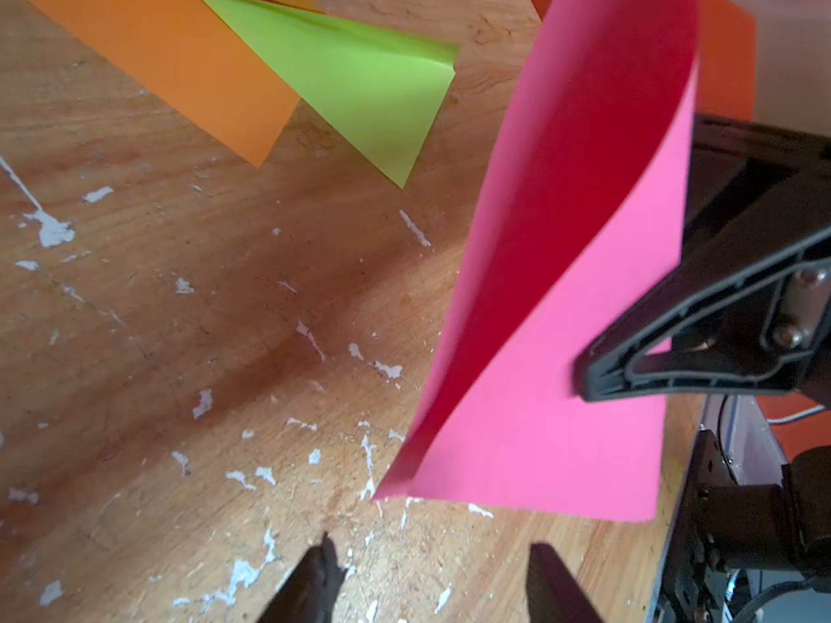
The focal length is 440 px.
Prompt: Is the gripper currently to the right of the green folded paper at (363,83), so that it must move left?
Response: Yes

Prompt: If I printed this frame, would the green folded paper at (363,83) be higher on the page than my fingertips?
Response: Yes

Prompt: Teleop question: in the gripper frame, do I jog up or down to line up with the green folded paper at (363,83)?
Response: up

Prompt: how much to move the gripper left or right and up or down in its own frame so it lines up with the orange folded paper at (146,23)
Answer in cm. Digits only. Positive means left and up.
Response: [13.0, 11.0]

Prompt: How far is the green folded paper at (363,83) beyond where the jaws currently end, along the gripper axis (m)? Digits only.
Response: 0.263

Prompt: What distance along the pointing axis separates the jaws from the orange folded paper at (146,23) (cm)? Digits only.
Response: 18.0

